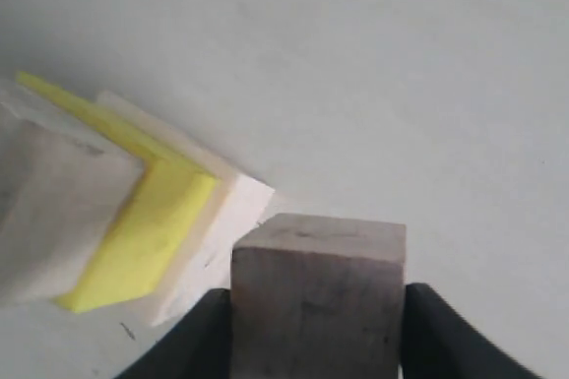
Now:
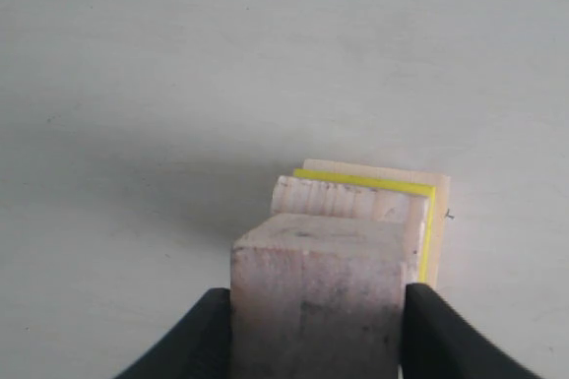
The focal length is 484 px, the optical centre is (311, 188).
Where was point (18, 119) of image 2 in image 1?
out of view
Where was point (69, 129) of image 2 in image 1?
out of view
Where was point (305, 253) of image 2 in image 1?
moved
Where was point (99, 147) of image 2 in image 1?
out of view
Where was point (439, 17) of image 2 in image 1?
[345, 27]
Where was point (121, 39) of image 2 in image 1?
out of view
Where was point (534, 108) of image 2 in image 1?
[391, 157]
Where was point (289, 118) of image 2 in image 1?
[157, 60]
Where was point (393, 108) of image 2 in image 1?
[262, 97]
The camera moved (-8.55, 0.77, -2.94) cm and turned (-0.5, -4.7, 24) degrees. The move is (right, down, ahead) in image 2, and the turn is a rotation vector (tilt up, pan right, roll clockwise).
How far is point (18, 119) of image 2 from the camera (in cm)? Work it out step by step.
Match in image 1: out of view, so can't triangulate
Depth ≈ 41.7 cm
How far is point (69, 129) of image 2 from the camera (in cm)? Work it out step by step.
Match in image 1: out of view, so can't triangulate
Depth ≈ 40.5 cm
